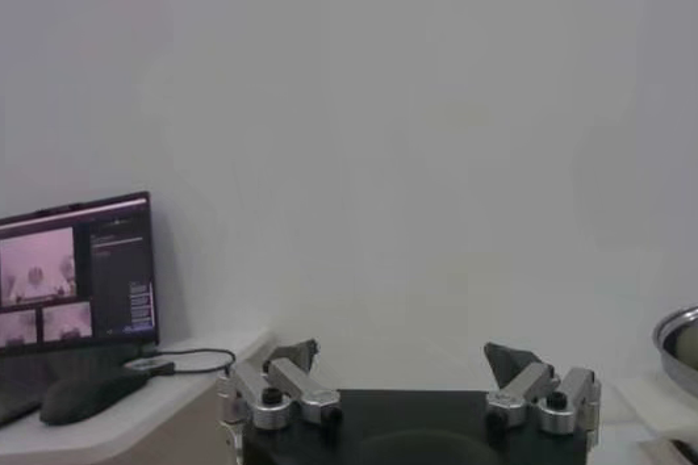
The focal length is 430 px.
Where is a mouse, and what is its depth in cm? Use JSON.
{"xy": [78, 397], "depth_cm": 43.9}
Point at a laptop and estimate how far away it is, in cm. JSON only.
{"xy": [63, 272], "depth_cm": 71.9}
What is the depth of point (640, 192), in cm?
59.1
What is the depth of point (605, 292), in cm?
60.9
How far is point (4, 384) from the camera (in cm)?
57.1
